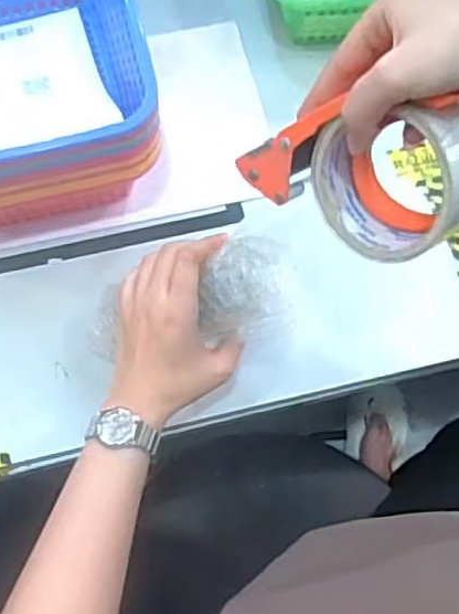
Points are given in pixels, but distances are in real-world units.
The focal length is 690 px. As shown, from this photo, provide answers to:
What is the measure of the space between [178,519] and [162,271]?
269mm

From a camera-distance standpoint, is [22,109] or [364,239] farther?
[22,109]

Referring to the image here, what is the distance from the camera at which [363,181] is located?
417 millimetres

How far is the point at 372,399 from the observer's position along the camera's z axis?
1.272m

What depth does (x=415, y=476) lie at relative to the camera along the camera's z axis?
0.737 m

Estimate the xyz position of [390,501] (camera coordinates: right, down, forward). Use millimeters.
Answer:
(154, 189, 663)

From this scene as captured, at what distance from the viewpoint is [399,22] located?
34.8 centimetres

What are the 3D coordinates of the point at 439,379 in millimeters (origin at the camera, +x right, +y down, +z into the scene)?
(407, 144, 1358)

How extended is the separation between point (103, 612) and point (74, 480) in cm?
8.5

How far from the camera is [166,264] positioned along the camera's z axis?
486 millimetres

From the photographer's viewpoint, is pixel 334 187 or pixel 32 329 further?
pixel 32 329

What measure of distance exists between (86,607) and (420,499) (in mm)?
399

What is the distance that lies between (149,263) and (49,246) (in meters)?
0.170

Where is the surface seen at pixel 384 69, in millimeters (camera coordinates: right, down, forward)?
(71, -109, 332)

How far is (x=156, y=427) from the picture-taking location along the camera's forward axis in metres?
0.468

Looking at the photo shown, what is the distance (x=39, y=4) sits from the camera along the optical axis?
633 millimetres

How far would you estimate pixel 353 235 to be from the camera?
0.410 metres

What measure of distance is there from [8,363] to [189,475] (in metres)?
0.198

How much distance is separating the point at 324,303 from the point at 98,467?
0.840ft

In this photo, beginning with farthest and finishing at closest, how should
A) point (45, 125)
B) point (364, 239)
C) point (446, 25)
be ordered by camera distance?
point (45, 125)
point (364, 239)
point (446, 25)

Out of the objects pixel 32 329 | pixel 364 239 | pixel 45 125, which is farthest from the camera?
pixel 32 329

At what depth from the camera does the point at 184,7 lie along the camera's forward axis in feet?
2.414

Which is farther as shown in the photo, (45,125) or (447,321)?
(447,321)
